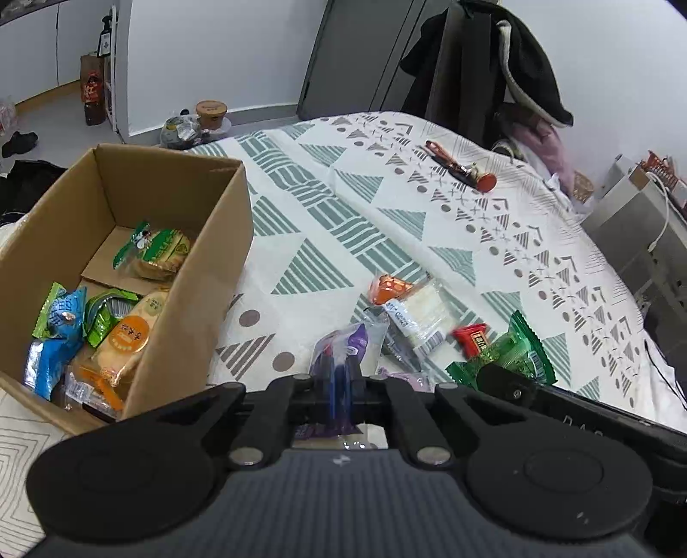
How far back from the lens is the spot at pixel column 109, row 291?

20.0 cm

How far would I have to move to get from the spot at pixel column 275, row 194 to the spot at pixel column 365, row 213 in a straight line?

10.8 cm

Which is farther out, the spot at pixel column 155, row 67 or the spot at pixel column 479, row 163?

the spot at pixel column 155, row 67

